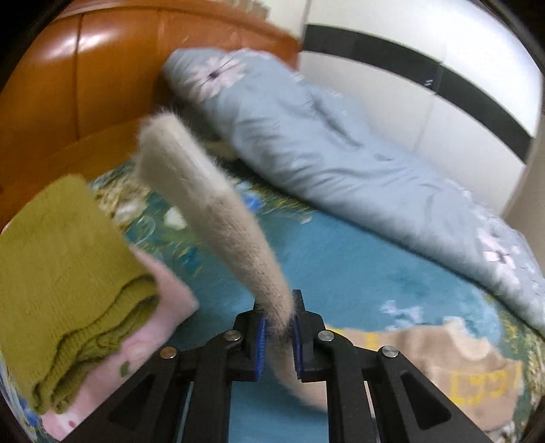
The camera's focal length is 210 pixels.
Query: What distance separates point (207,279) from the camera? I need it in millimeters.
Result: The camera is 269 millimeters from point (207,279).
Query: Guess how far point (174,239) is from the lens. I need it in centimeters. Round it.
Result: 31 centimeters, roughly.
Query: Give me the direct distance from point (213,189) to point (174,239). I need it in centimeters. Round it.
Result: Just about 28 centimeters.
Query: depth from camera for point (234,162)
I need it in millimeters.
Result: Approximately 528 millimeters.
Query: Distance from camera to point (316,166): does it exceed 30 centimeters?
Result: Yes
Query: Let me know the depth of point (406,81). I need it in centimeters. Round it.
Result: 90 centimeters or so.
